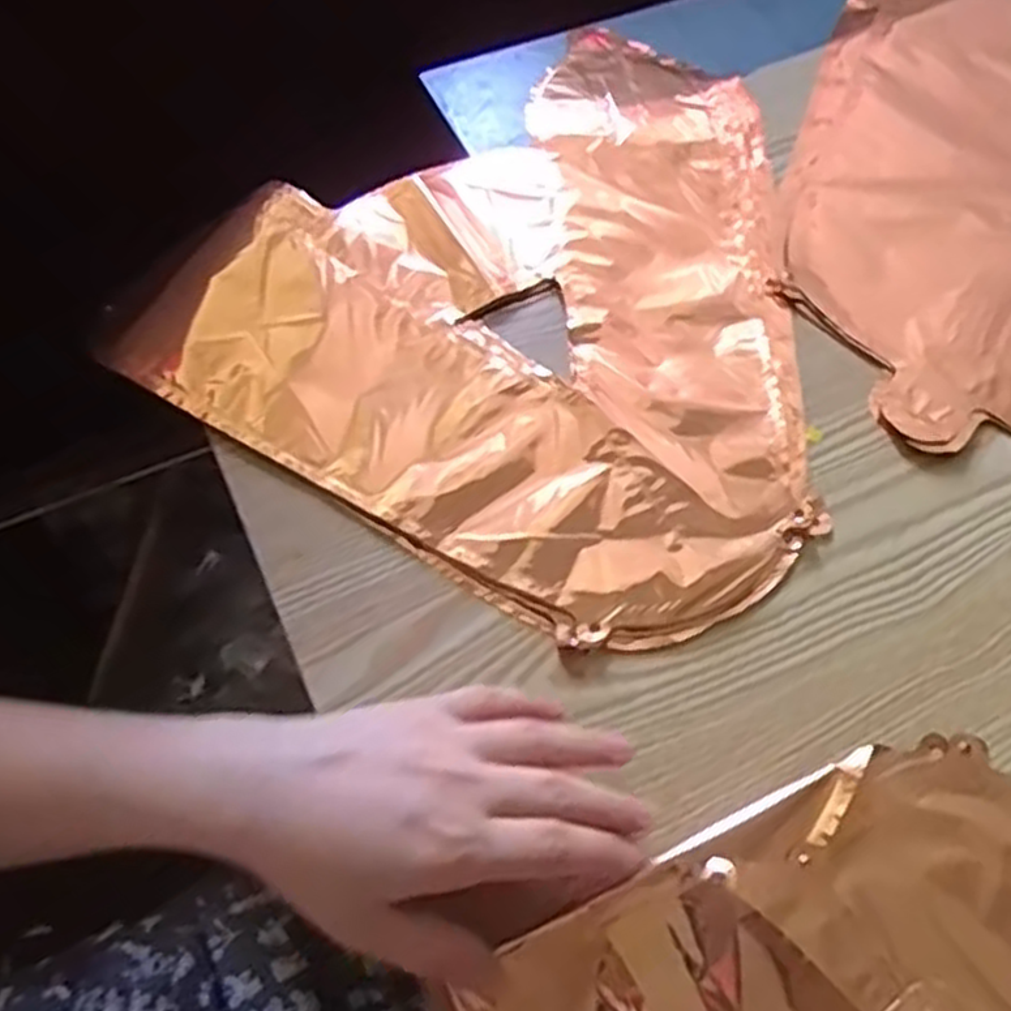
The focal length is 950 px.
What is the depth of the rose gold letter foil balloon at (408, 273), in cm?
52.5
